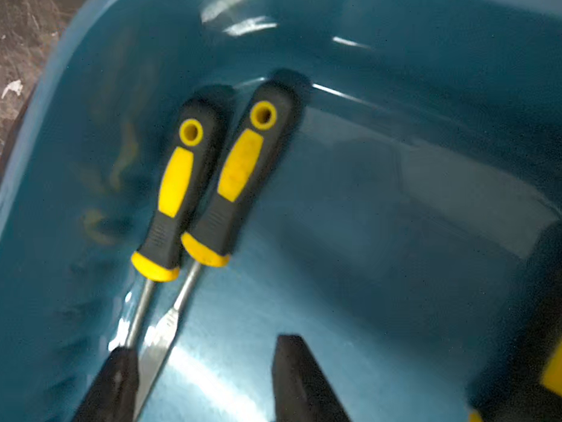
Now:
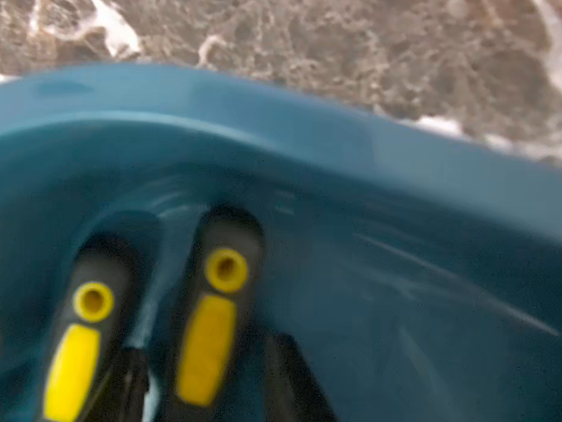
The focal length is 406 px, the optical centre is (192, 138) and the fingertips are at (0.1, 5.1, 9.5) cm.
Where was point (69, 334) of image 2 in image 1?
[175, 153]
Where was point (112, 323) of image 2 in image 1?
[203, 150]
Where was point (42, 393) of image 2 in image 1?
[157, 195]
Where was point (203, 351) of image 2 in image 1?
[238, 166]
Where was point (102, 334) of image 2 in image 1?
[195, 155]
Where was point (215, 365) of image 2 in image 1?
[245, 175]
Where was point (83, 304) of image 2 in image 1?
[185, 134]
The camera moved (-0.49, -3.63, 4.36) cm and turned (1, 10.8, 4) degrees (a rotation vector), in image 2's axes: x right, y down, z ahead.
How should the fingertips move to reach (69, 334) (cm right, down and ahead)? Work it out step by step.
Same point in image 1: (175, 153)
Lens distortion: small
Corrected for the turn = (175, 153) rotated by (-1, -10.8, -4) degrees = (98, 165)
Disparity in y = 165 - 334 = -169 px
Pixels from centre = 165 - 138 = 27 px
Depth = (focal length * move down - pixels from centre * move ahead) / disparity = (406 * (-3.63) - 27 * 4.36) / (-169) = (-1473.78 - 117.72) / (-169) = -1591.5 / (-169) = 9.4 cm
Right of the camera ≈ -2.9 cm
Down from the camera ≈ 4.2 cm
From the fingertips = (right, down, depth) - fingertips = (-2.9, 4.2, 9.4) - (0.1, 5.1, 9.5) = (-3.0, -0.9, -0.1) cm
If I closed now, would that point be between the fingertips? maybe
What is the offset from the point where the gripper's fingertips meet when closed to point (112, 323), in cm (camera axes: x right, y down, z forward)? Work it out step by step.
Same point in image 1: (203, 150)
Lens distortion: small
Corrected for the turn = (203, 150) rotated by (-1, -10.8, -4) degrees = (127, 159)
Disparity in y = 159 - 323 = -164 px
Pixels from centre = 159 - 138 = 21 px
Depth = (focal length * move down - pixels from centre * move ahead) / disparity = (406 * (-3.63) - 21 * 4.36) / (-164) = (-1473.78 - 91.56) / (-164) = -1565.34 / (-164) = 9.5 cm
Right of the camera ≈ -1.9 cm
Down from the camera ≈ 4.0 cm
From the fingertips = (right, down, depth) - fingertips = (-1.9, 4.0, 9.5) - (0.1, 5.1, 9.5) = (-2.0, -1.1, 0.0) cm
If I closed now, would that point be between the fingertips? yes
